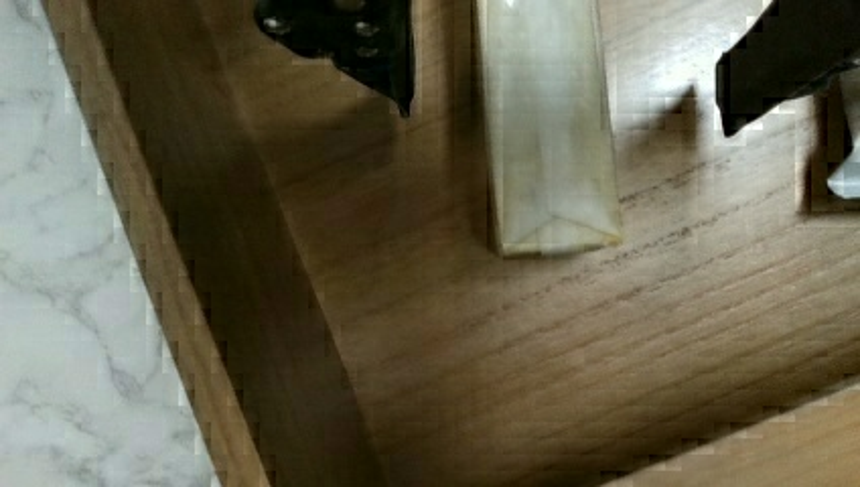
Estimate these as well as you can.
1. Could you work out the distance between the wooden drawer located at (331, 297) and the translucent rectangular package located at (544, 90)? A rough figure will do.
9cm
